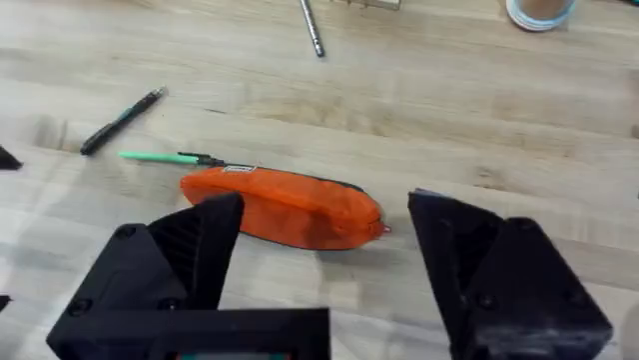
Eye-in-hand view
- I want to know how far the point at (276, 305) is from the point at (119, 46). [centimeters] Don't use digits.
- forty-three centimetres
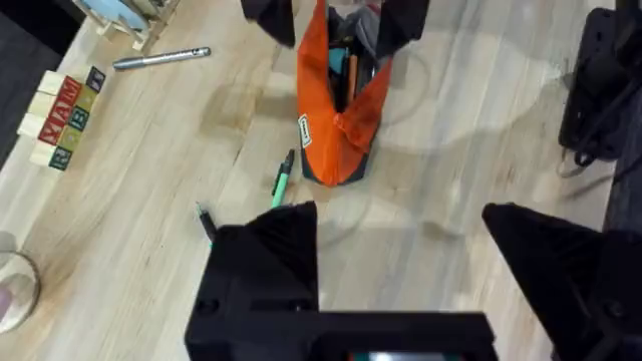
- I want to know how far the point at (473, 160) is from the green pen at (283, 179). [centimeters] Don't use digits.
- twenty-four centimetres
